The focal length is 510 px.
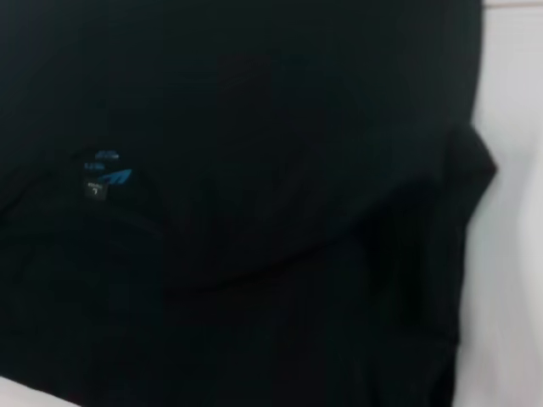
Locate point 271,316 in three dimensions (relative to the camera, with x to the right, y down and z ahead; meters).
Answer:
(-0.002, 0.057, 0.263)

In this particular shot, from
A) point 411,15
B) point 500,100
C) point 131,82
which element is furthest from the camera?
point 131,82

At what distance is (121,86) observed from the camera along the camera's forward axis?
39.3 centimetres

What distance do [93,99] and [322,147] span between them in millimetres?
200

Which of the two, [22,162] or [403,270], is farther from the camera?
[22,162]

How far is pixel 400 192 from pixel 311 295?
7.0 cm

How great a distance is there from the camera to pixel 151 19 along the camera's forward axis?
0.42m

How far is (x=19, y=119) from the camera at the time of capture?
0.42 metres

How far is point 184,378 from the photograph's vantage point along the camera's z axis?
0.869ft

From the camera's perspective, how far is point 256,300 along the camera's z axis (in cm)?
27.1

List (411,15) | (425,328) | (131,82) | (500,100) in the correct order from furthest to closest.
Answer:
1. (131,82)
2. (411,15)
3. (500,100)
4. (425,328)

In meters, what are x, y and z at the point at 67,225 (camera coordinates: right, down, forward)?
(-0.140, 0.014, 0.346)

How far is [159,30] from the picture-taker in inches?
15.95

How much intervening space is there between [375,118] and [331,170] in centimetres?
4.0

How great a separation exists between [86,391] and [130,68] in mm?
237

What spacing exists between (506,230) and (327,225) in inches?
3.42

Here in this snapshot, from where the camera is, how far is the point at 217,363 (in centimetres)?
26.2

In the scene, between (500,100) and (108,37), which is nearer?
(500,100)

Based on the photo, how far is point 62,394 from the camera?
0.943ft

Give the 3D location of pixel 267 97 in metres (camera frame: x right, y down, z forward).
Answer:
(-0.006, -0.069, 0.333)

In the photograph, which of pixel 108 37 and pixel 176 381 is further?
pixel 108 37

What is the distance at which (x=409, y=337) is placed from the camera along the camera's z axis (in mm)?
234

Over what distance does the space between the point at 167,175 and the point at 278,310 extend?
4.90 inches
